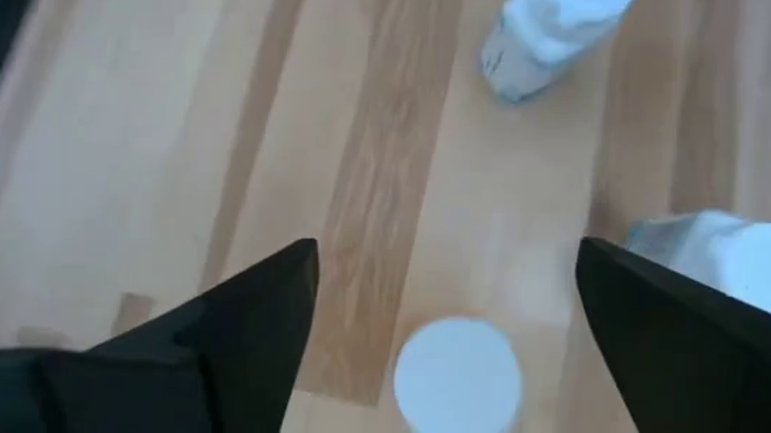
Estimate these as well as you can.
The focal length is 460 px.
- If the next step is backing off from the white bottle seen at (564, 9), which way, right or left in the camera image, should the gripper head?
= left
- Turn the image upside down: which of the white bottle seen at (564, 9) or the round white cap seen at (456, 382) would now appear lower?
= the white bottle
